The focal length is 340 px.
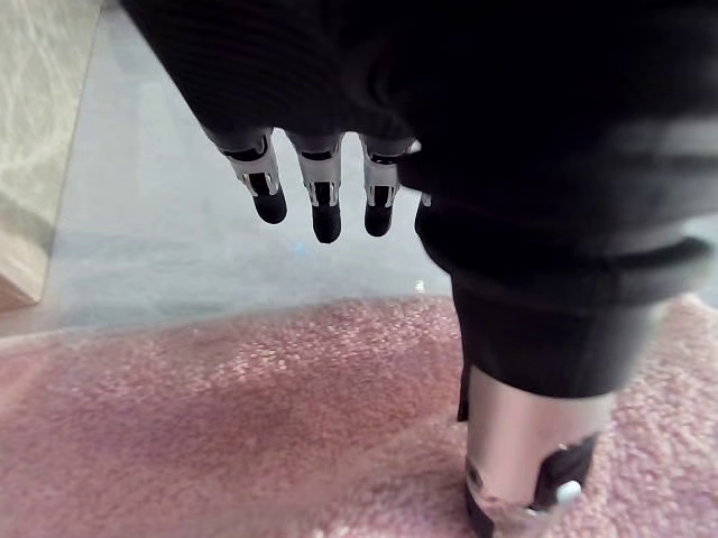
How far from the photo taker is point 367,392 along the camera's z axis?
0.482ft

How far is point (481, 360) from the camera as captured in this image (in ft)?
0.237

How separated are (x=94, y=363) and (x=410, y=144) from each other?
0.536 ft

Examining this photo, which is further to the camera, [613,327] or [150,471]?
[150,471]

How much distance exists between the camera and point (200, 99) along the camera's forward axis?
3.27 inches

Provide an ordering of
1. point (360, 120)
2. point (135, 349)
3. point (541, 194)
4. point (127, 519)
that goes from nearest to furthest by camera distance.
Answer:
point (541, 194), point (360, 120), point (127, 519), point (135, 349)

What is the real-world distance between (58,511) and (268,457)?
0.073 meters

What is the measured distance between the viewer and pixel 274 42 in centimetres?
6.1

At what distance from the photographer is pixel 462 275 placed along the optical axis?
6.3 centimetres

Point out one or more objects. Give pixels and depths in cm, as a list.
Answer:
- towel (224, 426): 13.9 cm

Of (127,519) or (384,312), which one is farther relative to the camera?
(384,312)

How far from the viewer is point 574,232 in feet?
0.166

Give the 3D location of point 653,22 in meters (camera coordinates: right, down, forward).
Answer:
(0.031, -0.028, 0.037)

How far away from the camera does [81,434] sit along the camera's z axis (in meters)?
0.137

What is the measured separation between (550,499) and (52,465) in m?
0.172

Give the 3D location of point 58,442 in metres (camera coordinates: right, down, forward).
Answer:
(-0.123, 0.064, 0.134)

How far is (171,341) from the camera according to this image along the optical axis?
15.7 cm
